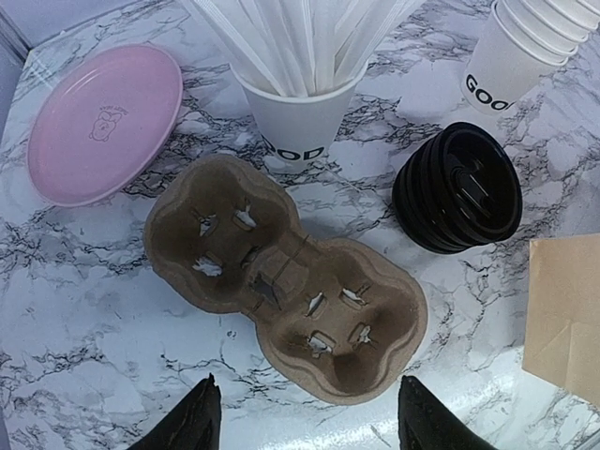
(1) Sweeping sideways from the photo's centre, which direction gets you to the cup before you hit the edge, left or right?
Solution: right
(2) Suppose the cup stays put and the gripper edges left from the camera's view. Does the gap between them shrink?
Solution: no
